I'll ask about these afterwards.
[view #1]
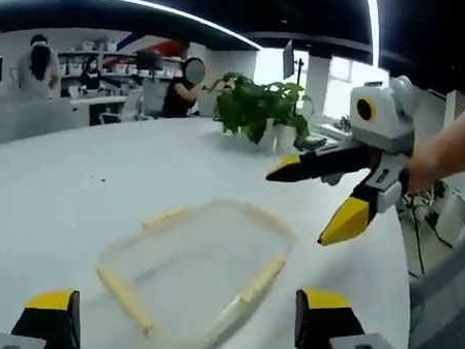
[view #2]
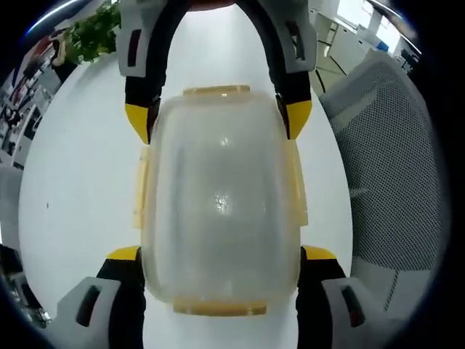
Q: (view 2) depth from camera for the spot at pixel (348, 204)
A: It's 15.9 cm away.
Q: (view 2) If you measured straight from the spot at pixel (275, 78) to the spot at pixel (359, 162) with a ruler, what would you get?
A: Estimated: 20.3 cm.
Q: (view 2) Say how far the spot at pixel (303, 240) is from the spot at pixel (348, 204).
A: Around 8.6 cm.
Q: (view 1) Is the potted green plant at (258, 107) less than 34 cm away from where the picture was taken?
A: no
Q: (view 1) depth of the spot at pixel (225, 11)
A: 371.9 cm.
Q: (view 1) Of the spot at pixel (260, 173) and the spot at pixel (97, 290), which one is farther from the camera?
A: Probably the spot at pixel (260, 173).
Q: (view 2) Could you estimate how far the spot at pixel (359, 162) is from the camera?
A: Approximately 17.5 cm.
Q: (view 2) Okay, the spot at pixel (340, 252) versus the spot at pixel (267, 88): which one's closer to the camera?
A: That's the spot at pixel (340, 252).
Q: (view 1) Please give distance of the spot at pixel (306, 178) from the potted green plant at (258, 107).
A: They're about 49.1 cm apart.
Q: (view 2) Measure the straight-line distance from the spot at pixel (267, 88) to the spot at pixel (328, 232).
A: approx 23.5 cm
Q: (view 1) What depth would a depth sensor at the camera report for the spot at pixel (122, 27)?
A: It's roughly 425.5 cm from the lens.
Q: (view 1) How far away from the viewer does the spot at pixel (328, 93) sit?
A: Estimated at 519.7 cm.
